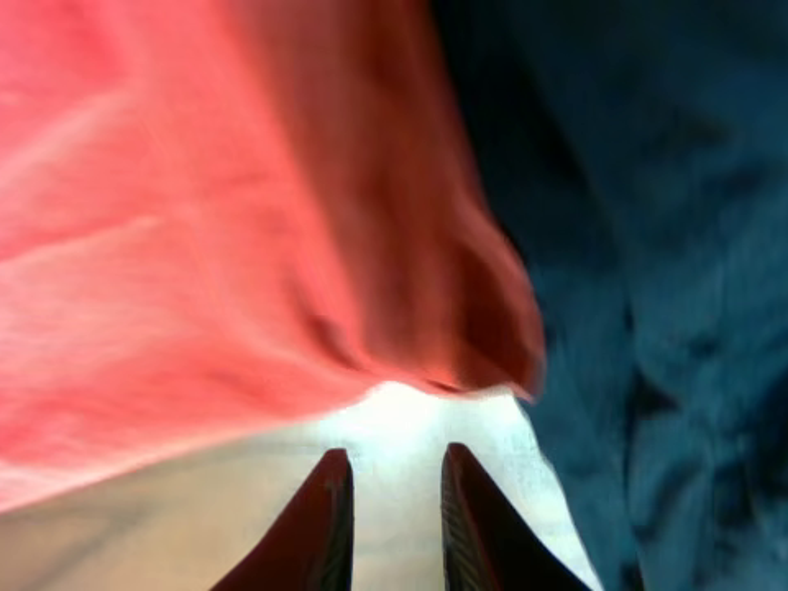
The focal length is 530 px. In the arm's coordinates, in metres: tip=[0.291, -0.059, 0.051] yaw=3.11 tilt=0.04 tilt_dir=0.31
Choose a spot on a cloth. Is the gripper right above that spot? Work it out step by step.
Cloth: pixel (696, 128)
Spot straight below the gripper: (402, 335)
Offset right in the picture ≈ 0.057 m
Offset up in the picture ≈ 0.057 m
Picture right, in the arm's axes = (cos(yaw), sin(yaw)) = (cos(3.11), sin(3.11)) = (-1.000, 0.032)
Picture up, in the arm's axes = (-sin(yaw), cos(yaw)) = (-0.032, -1.000)
Move = offset right × picture right + offset up × picture up = 0.057 × (-1.000, 0.032) + 0.057 × (-0.032, -1.000) = (-0.059, -0.055) m
Goal = tip + move = (0.291, -0.059) + (-0.059, -0.055) = (0.232, -0.114) m
Length of the move = √((-0.059)² + (-0.055)²) = 0.081 m
Lined up (within 0.02 m)? 0.081 ≥ 0.02, so no
